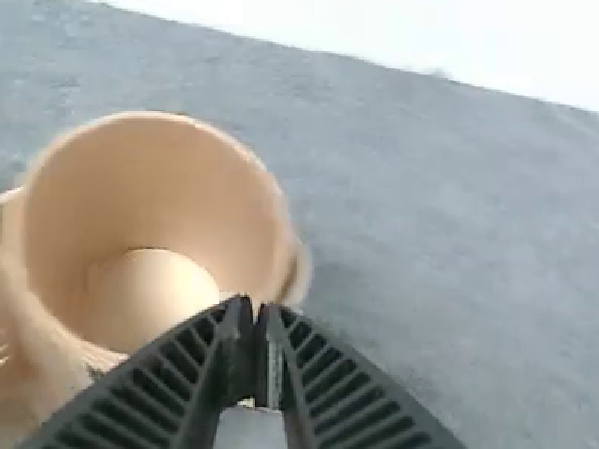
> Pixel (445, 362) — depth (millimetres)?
388 millimetres from the camera.
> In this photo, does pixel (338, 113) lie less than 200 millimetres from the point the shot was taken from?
No
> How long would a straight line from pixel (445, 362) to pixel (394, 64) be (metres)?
About 0.284 metres, straight-line.
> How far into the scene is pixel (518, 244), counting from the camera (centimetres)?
44.7 centimetres or so.
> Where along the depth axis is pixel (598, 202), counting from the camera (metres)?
Roughly 0.483 metres.
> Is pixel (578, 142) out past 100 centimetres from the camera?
No
